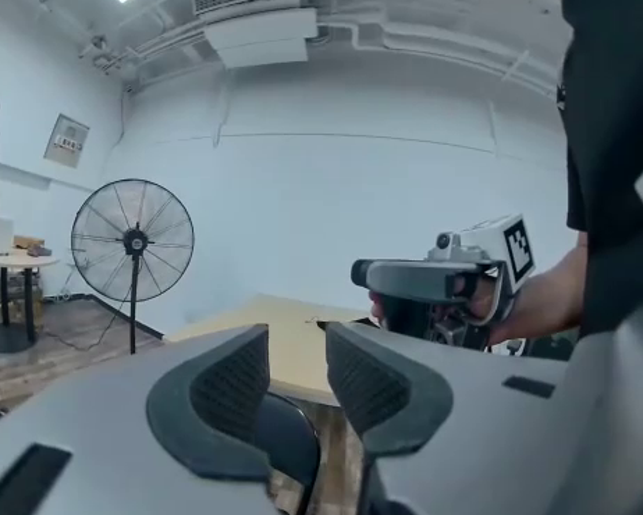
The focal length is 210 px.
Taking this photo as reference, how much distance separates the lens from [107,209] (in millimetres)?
861

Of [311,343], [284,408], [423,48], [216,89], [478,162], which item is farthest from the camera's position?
[216,89]

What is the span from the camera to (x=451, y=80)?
1528 millimetres

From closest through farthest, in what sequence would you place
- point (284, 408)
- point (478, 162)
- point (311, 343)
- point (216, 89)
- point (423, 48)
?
point (284, 408) → point (311, 343) → point (423, 48) → point (478, 162) → point (216, 89)

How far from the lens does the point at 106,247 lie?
2.960 ft

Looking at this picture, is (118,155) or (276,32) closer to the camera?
(276,32)

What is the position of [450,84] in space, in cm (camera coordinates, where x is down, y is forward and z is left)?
(-167.5, 153.4, -136.2)

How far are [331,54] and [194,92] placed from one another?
171.6cm

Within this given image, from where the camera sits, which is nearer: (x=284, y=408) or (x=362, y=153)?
(x=284, y=408)

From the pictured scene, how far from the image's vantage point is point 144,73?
1621 mm

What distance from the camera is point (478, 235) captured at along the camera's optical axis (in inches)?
7.65

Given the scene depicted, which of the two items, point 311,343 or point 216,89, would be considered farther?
point 216,89

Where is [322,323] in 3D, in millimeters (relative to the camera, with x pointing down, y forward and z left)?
(381, 1202, -7)

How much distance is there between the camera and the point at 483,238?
0.19m

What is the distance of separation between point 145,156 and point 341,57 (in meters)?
2.60

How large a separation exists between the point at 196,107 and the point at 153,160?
82.8 cm

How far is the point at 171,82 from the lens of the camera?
181.9cm

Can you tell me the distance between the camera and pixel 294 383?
2.092ft

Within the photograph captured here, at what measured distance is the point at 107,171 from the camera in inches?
76.37

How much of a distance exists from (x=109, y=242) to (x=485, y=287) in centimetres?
161.9

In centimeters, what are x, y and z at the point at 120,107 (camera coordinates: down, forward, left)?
(-209.5, 174.5, 290.2)

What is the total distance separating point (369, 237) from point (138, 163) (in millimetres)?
2849

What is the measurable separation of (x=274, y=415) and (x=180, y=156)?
97.31 inches
